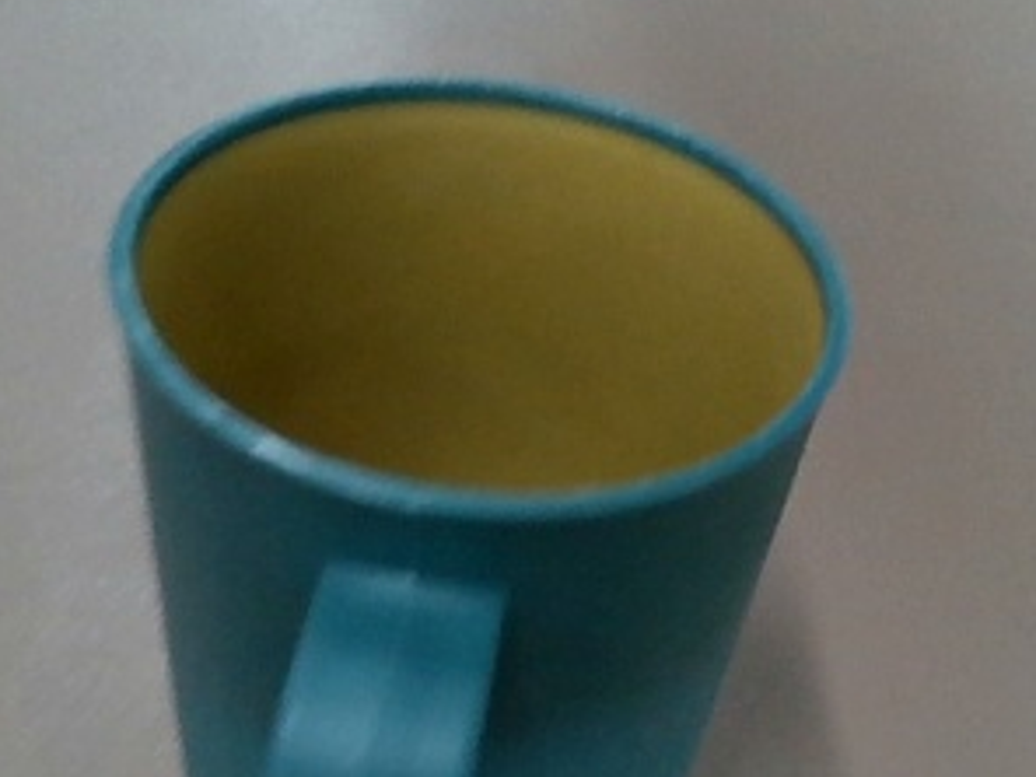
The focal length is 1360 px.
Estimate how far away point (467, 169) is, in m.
0.182
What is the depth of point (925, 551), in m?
0.265
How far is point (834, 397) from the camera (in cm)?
29.9
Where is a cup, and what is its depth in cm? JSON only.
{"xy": [488, 351], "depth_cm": 19.9}
